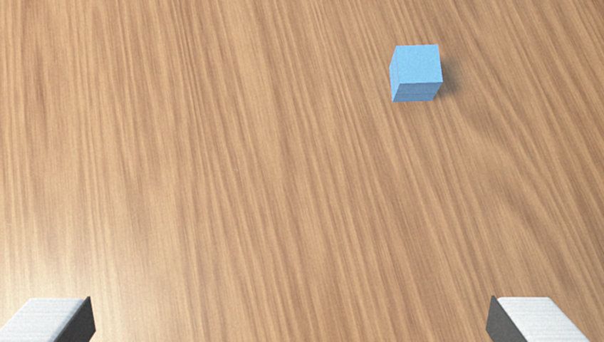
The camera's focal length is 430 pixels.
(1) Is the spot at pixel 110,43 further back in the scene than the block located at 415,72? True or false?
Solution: true
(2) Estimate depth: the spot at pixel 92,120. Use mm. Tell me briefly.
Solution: The depth is 388mm.
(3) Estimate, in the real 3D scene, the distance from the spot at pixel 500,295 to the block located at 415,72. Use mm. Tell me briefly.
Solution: About 188mm, straight-line.
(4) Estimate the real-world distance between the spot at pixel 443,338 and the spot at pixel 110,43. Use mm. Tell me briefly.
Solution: About 388mm.
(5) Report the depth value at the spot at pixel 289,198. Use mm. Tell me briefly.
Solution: I'd say 363mm.
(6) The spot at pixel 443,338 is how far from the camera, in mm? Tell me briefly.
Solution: Roughly 329mm from the viewpoint.
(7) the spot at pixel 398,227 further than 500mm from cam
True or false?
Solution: false
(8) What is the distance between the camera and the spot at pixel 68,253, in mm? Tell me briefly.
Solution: Around 354mm.
